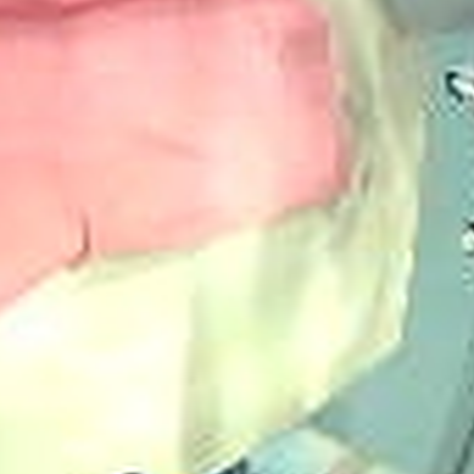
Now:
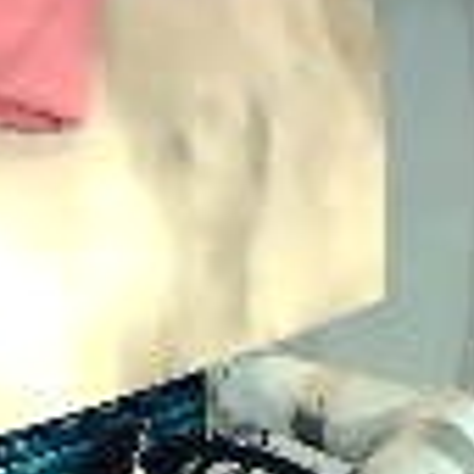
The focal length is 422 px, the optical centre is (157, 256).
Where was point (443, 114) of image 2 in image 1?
[471, 138]
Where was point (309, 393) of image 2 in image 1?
out of view
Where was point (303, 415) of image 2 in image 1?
out of view
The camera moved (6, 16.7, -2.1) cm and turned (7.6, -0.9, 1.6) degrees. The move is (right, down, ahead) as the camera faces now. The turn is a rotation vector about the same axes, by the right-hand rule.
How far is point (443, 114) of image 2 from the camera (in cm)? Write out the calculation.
Same point in image 1: (471, 138)
Lens distortion: too large to triangulate
Depth by eye ~ 93.5 cm
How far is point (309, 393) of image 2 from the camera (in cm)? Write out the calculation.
Same point in image 1: out of view, so can't triangulate
Depth by eye ~ 43.0 cm
